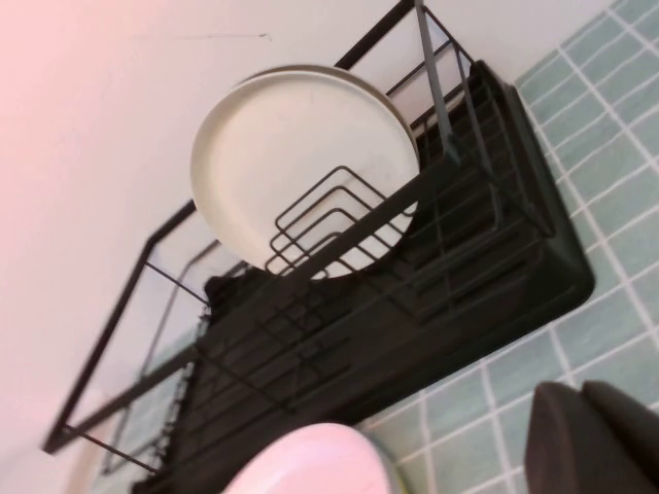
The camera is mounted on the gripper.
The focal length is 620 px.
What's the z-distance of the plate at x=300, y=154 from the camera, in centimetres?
Maybe 50.3 cm.
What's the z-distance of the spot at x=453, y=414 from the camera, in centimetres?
Maybe 33.6 cm.
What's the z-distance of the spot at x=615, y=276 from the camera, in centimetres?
Maybe 31.3 cm.
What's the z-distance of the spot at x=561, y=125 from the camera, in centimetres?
Maybe 41.3 cm.
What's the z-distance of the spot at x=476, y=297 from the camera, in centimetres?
Maybe 35.4 cm.
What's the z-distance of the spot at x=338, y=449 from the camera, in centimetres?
Maybe 37.8 cm.
